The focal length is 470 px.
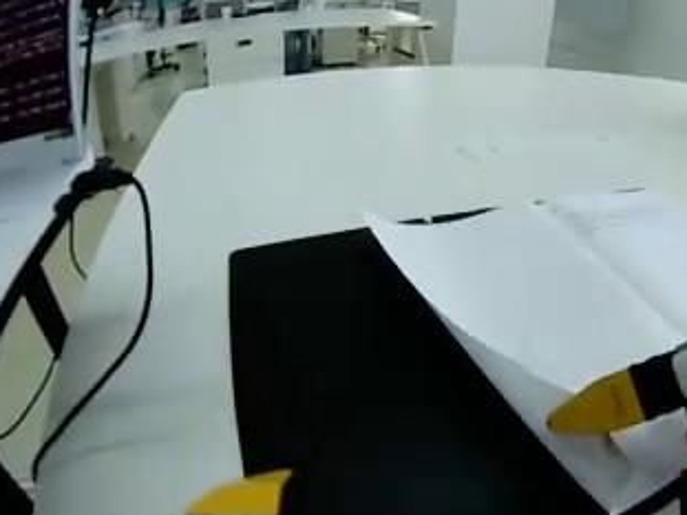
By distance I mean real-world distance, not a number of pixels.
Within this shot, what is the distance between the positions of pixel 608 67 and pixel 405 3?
9.389 ft

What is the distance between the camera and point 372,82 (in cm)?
92.3

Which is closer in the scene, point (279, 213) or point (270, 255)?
point (270, 255)

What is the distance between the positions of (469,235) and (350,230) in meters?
0.108

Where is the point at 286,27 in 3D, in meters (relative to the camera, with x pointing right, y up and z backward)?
(-0.357, 1.128, -2.144)

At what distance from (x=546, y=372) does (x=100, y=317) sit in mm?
343

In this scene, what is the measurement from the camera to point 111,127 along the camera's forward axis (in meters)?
2.929

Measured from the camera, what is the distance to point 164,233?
453 mm

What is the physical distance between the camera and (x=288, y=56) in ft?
14.092

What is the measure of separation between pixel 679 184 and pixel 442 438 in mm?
501

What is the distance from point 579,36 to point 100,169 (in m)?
3.674

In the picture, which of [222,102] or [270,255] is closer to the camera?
[270,255]

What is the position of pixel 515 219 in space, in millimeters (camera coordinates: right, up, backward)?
(159, 36, -411)

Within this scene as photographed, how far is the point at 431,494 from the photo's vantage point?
0.209m

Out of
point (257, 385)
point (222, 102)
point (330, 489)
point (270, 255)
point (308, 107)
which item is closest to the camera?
point (330, 489)

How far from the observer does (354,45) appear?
15.466ft

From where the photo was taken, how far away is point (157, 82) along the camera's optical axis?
4.665m

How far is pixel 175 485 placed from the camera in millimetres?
225

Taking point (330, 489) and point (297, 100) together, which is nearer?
point (330, 489)

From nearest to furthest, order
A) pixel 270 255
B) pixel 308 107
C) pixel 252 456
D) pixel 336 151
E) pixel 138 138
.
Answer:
pixel 252 456 < pixel 270 255 < pixel 336 151 < pixel 308 107 < pixel 138 138

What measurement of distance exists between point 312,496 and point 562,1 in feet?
12.783

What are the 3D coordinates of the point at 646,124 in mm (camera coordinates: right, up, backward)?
(549, 260, -712)

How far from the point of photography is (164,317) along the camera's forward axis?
345 millimetres
